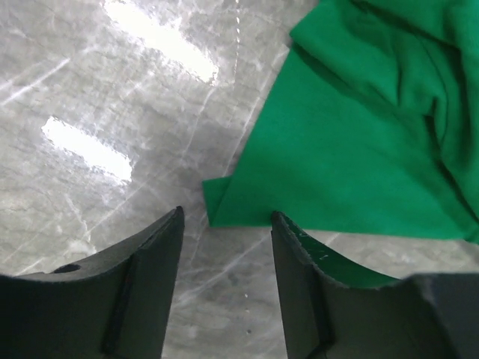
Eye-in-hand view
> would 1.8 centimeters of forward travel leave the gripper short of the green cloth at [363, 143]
yes
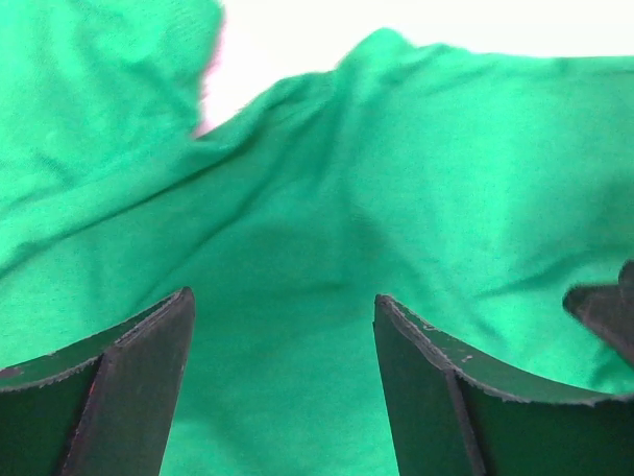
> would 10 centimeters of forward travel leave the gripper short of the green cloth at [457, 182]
no
